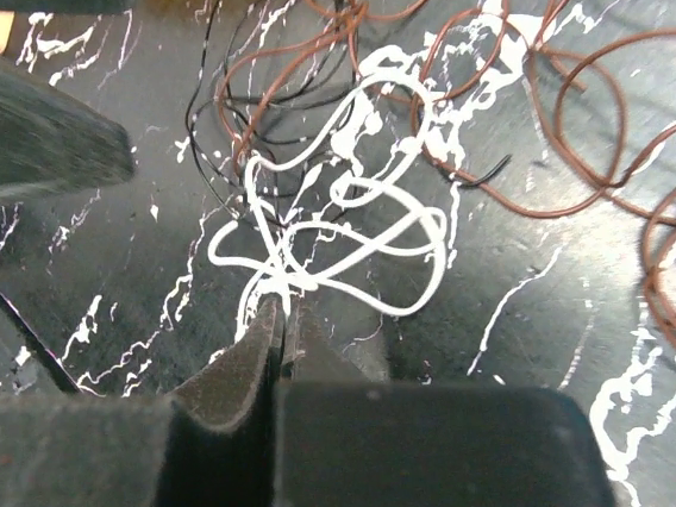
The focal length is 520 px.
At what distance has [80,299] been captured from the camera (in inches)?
10.11

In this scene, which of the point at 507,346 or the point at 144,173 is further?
the point at 144,173

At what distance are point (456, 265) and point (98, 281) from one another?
6.90 inches

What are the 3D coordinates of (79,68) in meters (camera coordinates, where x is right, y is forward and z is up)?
(-0.139, 0.269, 0.100)

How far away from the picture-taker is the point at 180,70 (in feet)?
0.800

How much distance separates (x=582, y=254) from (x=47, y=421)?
0.176 m

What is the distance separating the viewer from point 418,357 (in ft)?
0.635

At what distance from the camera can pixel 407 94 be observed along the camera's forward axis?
202 mm

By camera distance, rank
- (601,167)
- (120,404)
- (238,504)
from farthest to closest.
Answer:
(601,167), (238,504), (120,404)

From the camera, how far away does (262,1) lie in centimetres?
23.0

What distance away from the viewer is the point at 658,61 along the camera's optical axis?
0.172 metres

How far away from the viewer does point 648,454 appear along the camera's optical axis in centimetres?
16.6

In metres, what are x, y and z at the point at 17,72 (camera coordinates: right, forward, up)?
(-0.050, 0.078, 0.028)

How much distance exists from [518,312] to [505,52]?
9.4 centimetres

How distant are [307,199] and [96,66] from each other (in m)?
0.146

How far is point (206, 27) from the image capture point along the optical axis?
0.240 meters

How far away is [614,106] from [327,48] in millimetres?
111

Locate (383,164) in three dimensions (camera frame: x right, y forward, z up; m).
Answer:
(0.018, 0.204, 0.035)

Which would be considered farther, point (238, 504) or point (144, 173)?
point (144, 173)

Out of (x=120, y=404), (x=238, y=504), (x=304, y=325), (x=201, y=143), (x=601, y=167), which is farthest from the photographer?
(x=201, y=143)

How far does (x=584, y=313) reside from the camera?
17.5 centimetres

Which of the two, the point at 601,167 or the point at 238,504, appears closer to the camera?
the point at 238,504

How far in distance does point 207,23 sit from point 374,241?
0.134 m
